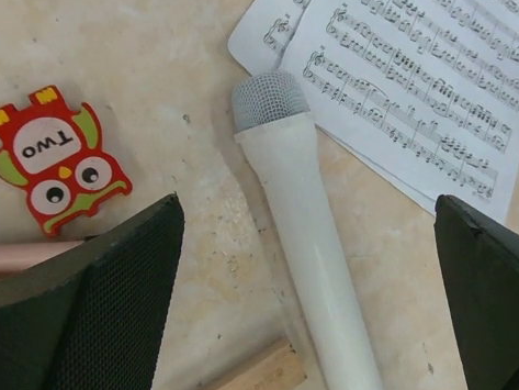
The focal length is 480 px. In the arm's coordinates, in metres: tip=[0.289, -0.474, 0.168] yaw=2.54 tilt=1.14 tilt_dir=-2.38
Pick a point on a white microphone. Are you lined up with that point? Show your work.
White microphone: pixel (277, 137)
Spot straight below the gripper: (207, 230)
Gap right in the image ≈ 0.026 m
Gap up in the image ≈ 0.049 m
Image right, in the arm's axes = (cos(yaw), sin(yaw)) = (cos(2.54), sin(2.54)) = (-0.824, 0.566)
Image up, in the arm's axes = (-sin(yaw), cos(yaw)) = (-0.566, -0.824)
Move = gap right × image right + gap up × image up = 0.026 × (-0.824, 0.566) + 0.049 × (-0.566, -0.824) = (-0.049, -0.026) m
Goal = tip + move = (0.289, -0.474) + (-0.049, -0.026) = (0.240, -0.500) m
Length of the move = √((-0.049)² + (-0.026)²) = 0.055 m
Lined up (within 0.02 m)? 0.055 ≥ 0.02, so no
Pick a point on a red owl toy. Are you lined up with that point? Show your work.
Red owl toy: pixel (51, 159)
Spot straight below the gripper: (207, 230)
Gap right in the image ≈ -0.085 m
Gap up in the image ≈ 0.032 m
Image right, in the arm's axes = (cos(yaw), sin(yaw)) = (cos(2.54), sin(2.54)) = (-0.824, 0.566)
Image up, in the arm's axes = (-sin(yaw), cos(yaw)) = (-0.566, -0.824)
Move = gap right × image right + gap up × image up = -0.085 × (-0.824, 0.566) + 0.032 × (-0.566, -0.824) = (0.052, -0.074) m
Goal = tip + move = (0.289, -0.474) + (0.052, -0.074) = (0.341, -0.548) m
Length of the move = √(0.052² + (-0.074)²) = 0.090 m
Lined up (within 0.02 m)? 0.090 ≥ 0.02, so no
